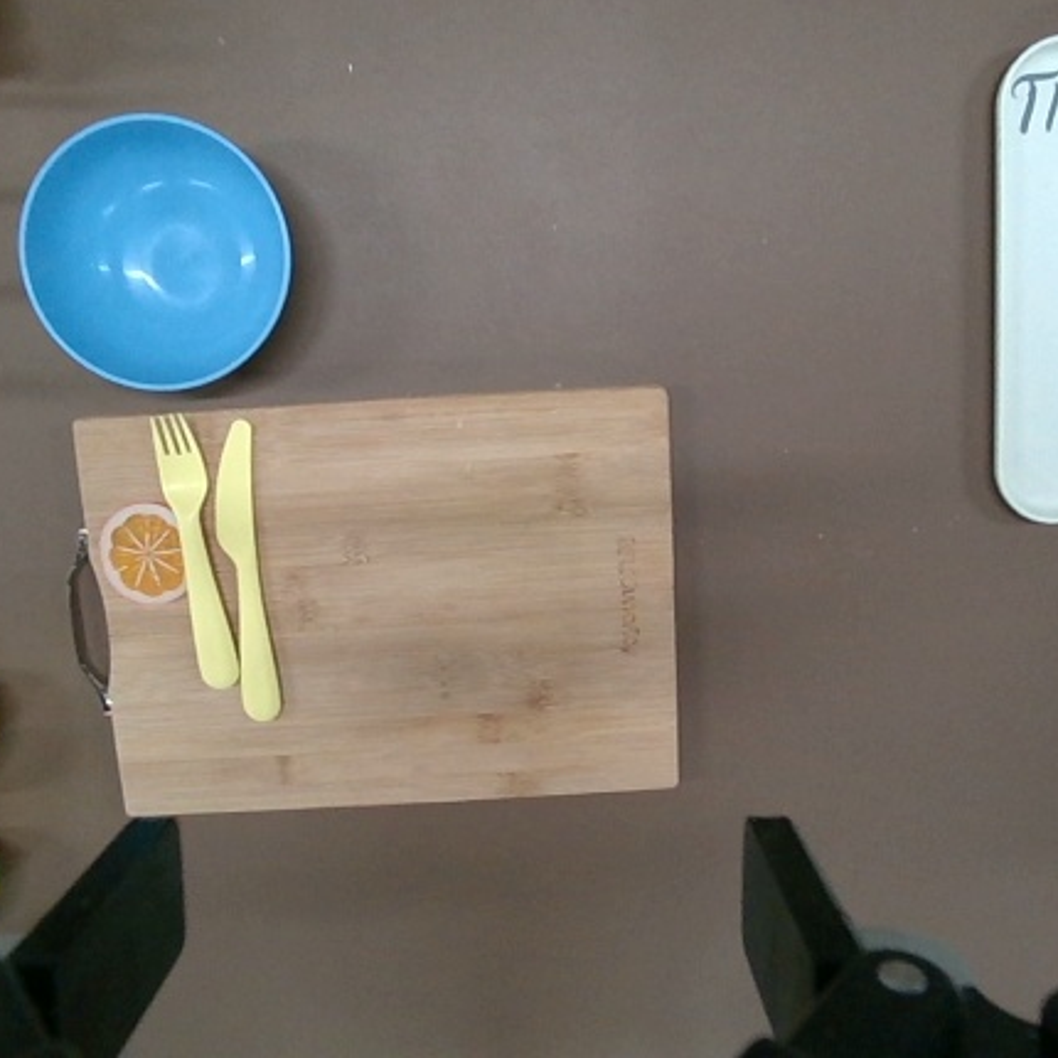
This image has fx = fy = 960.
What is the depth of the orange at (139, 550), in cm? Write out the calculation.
True span ~ 5.5 cm
Edge pixels: (134, 505), (146, 600)
Span in pixels = sqrt((146 - 134)**2 + (600 - 505)**2) = 96 px
Distance from the camera = focal length * true span / span in pixels = 960 * 5.5 / 96 = 55.0 cm
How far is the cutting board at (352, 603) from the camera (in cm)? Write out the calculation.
True span ~ 32.2 cm
Edge pixels: (108, 617), (673, 587)
Span in pixels = sqrt((673 - 108)**2 + (617 - 587)**2) = 566 px
Distance from the camera = focal length * true span / span in pixels = 960 * 32.2 / 566 = 54.6 cm
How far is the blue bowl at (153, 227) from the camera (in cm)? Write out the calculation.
True span ~ 13.5 cm
Edge pixels: (155, 114), (155, 389)
Span in pixels = 389 - 114 = 275 px
Distance from the camera = focal length * true span / span in pixels = 960 * 13.5 / 275 = 47.1 cm
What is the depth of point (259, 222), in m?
0.49
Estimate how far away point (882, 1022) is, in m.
0.10
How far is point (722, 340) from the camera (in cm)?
53.4
